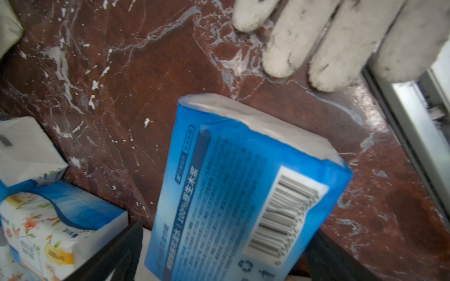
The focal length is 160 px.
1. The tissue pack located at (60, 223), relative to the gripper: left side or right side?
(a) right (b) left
b
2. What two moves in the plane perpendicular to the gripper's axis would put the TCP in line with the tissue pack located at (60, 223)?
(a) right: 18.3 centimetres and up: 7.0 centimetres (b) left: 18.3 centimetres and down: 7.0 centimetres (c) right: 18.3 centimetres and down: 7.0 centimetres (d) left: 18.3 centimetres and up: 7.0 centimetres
b
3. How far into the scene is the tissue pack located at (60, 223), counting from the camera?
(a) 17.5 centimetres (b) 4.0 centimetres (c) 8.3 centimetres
a
